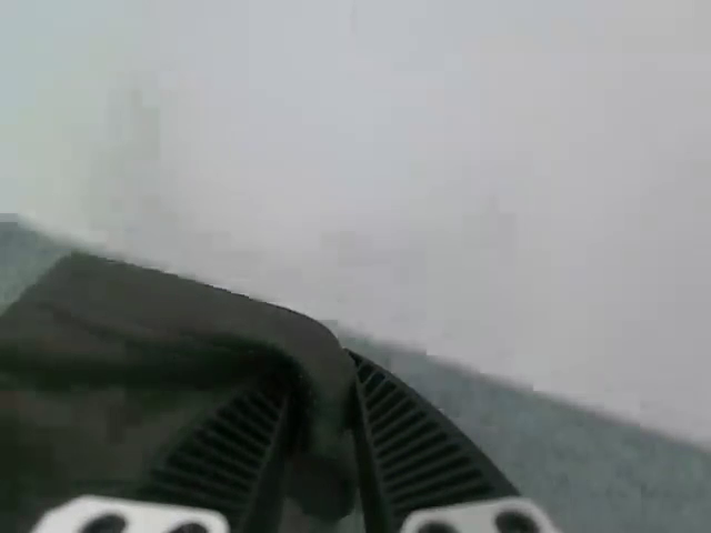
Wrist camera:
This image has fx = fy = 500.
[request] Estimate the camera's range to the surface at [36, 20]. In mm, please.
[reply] 380 millimeters.
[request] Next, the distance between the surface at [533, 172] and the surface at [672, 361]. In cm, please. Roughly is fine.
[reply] 26 centimeters.
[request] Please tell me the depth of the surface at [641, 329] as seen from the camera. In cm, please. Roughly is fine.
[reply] 47 centimeters.
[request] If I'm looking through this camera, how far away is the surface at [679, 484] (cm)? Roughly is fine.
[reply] 50 centimeters.
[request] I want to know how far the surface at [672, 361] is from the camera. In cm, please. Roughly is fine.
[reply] 49 centimeters.
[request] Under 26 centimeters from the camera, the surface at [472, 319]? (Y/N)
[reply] N.
